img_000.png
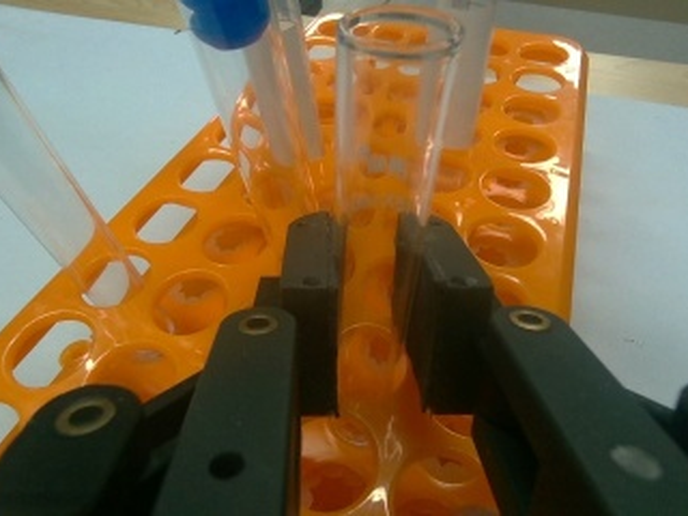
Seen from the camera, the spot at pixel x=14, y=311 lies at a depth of 0.17 m.
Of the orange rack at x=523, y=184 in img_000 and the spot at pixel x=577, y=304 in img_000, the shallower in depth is the orange rack at x=523, y=184 in img_000.
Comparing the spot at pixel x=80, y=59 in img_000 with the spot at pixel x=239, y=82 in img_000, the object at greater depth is the spot at pixel x=80, y=59 in img_000.
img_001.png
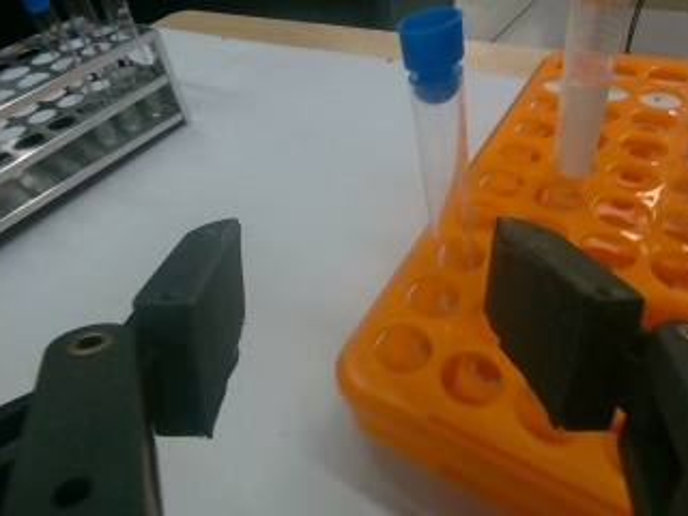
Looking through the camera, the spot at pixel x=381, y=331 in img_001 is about 0.15 m away.
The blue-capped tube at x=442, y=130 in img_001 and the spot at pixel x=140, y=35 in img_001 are 0.27 m apart.
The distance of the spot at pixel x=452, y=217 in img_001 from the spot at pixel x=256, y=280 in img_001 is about 0.12 m.
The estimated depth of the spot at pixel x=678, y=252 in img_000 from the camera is 0.19 m.
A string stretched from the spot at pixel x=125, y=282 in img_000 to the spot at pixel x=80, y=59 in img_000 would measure 0.28 m.
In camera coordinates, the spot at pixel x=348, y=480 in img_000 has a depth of 0.08 m.
